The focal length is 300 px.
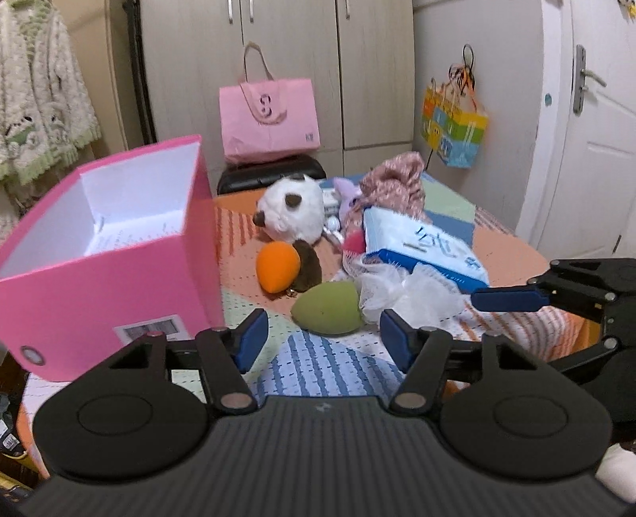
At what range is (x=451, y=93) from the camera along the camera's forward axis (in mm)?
801

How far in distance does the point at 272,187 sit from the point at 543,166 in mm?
783

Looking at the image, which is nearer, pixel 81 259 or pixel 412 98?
pixel 81 259

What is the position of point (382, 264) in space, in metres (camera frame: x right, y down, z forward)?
(0.045, 0.013, 0.214)

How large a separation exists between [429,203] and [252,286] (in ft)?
0.900

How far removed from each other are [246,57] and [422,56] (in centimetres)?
70.9

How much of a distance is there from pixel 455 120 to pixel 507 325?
77.3cm

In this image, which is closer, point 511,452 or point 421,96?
point 511,452

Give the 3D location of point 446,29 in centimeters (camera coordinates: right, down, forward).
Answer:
(46.4, -80.0, 80.9)

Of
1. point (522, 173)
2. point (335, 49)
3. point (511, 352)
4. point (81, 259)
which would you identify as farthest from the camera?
point (335, 49)

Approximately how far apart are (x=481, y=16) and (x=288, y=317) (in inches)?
40.39

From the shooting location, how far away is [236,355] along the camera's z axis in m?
0.098

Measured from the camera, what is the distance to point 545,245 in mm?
814

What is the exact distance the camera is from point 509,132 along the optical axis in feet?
2.273

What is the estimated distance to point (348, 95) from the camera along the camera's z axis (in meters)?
1.032

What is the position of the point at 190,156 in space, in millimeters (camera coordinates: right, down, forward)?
(-180, -123, 368)

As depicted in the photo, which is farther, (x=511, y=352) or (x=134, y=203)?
(x=134, y=203)

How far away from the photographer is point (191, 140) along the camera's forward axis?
358 mm

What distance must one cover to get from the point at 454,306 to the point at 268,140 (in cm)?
83.2

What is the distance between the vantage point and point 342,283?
0.701 ft

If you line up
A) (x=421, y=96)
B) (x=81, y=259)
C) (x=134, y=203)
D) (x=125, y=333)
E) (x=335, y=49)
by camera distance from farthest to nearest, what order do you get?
(x=421, y=96)
(x=335, y=49)
(x=134, y=203)
(x=125, y=333)
(x=81, y=259)

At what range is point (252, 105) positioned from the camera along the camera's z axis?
86.3 centimetres

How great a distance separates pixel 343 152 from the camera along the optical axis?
115.5 cm
